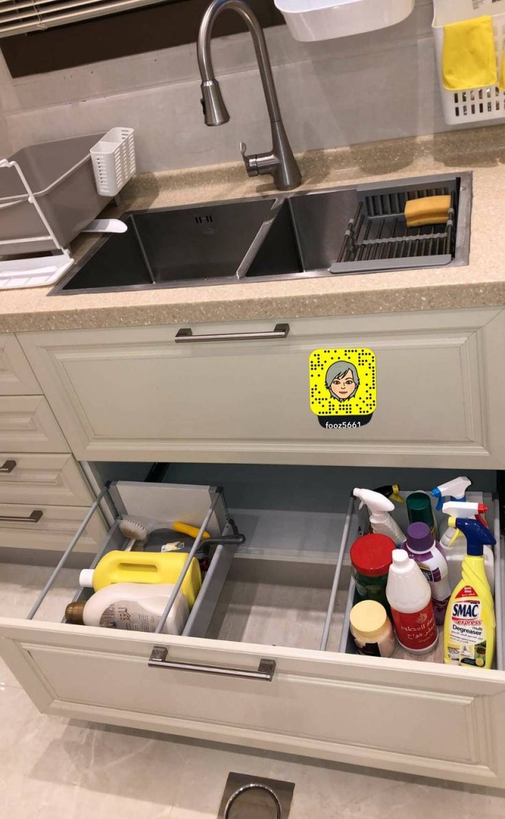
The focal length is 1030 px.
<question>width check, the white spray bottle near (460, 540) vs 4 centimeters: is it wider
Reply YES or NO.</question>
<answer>YES</answer>
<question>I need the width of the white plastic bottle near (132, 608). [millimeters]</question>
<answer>Around 97 millimeters</answer>
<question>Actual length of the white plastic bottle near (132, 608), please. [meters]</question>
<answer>Around 0.251 meters</answer>
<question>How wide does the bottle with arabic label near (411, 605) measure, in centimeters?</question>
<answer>Around 7.4 centimeters</answer>
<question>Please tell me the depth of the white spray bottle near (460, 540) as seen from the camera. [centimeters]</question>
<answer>Around 200.1 centimeters</answer>
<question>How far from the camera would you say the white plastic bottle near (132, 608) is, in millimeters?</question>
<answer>Around 2093 millimeters</answer>
